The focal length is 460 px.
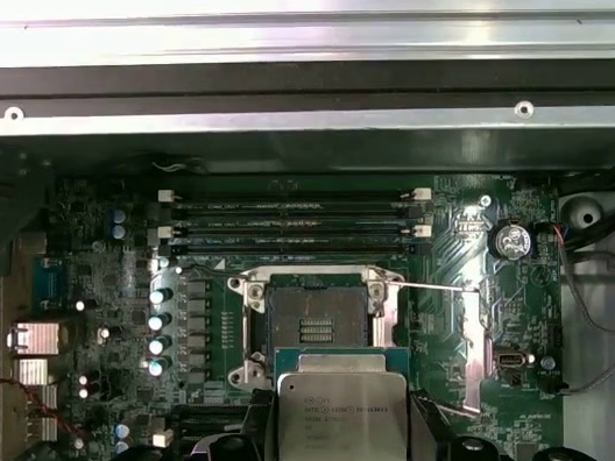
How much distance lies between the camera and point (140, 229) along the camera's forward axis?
0.899 ft

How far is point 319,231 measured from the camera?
26.9cm

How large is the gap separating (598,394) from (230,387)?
223mm

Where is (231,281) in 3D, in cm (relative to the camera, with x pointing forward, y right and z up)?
(27.0, -4.5, -3.0)

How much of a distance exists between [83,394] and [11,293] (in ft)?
0.224

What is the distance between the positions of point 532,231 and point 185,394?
0.739 feet

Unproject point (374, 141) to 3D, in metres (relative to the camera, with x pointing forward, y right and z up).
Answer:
(0.195, 0.028, 0.038)

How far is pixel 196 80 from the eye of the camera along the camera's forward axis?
12.3cm

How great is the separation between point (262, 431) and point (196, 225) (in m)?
0.164

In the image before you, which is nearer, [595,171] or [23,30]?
[595,171]

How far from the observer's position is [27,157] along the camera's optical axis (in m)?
0.211

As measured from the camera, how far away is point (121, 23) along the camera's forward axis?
0.298 meters

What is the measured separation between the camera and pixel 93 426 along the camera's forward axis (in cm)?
27.0

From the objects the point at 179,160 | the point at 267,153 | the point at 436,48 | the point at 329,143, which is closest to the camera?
the point at 329,143

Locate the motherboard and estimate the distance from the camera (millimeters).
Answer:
(453, 255), 268 millimeters

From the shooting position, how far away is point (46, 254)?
10.65 inches

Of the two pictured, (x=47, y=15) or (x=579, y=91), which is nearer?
(x=579, y=91)

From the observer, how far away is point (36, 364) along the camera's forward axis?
0.811ft
